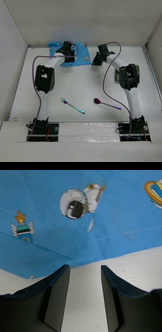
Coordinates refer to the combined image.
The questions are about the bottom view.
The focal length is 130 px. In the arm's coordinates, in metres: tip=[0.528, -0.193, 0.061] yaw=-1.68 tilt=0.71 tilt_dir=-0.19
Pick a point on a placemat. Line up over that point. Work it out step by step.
Placemat: at (115, 214)
Where the gripper would land: (83, 259)
Error right in the image ~ 0.044 m
Error up in the image ~ 0.061 m
Image right, in the arm's axes = (cos(yaw), sin(yaw)) = (cos(-1.68), sin(-1.68)) = (-0.109, -0.994)
Image up, in the arm's axes = (-sin(yaw), cos(yaw)) = (0.994, -0.109)
Move = error right * image right + error up * image up = 0.044 * (-0.109, -0.994) + 0.061 * (0.994, -0.109) = (0.056, -0.050) m
New position = tip + move = (0.528, -0.193) + (0.056, -0.050) = (0.584, -0.243) m
Distance to move = sqrt(0.056**2 + (-0.050)**2) = 0.075 m
Lined up before moving (within 0.02 m)? 0.075 >= 0.02, so no
